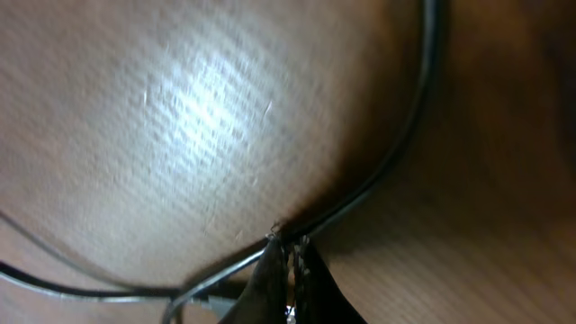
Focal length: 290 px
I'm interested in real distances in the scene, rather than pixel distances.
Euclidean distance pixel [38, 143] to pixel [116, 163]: 3 centimeters.
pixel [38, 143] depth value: 10 centimeters.
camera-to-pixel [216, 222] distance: 10 centimeters.
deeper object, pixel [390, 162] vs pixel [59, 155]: Pixel [59, 155].
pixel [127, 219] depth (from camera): 11 centimeters.
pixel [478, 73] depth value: 6 centimeters.
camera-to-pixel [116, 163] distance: 10 centimeters.
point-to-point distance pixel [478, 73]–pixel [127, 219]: 12 centimeters.
